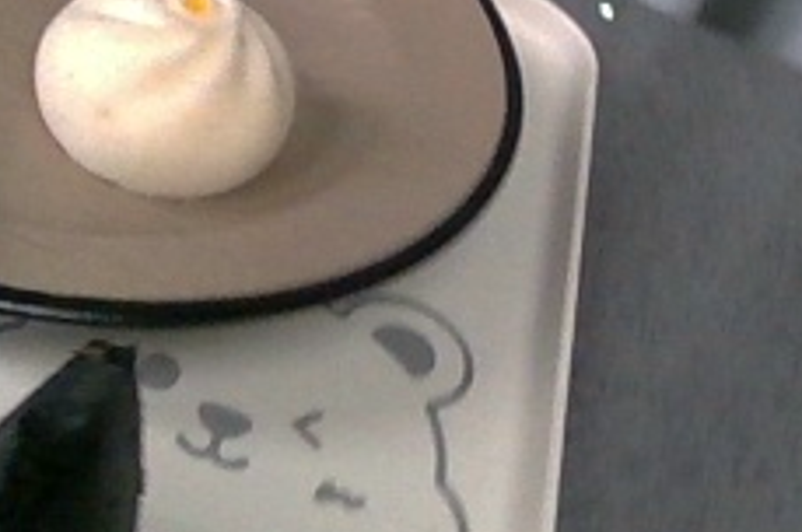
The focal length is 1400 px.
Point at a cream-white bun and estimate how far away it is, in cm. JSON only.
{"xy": [166, 78], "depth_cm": 31.1}
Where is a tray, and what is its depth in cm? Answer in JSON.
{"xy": [351, 456], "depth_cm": 30.7}
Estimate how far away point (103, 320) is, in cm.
26.9
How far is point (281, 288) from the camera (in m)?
0.294
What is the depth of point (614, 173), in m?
0.453
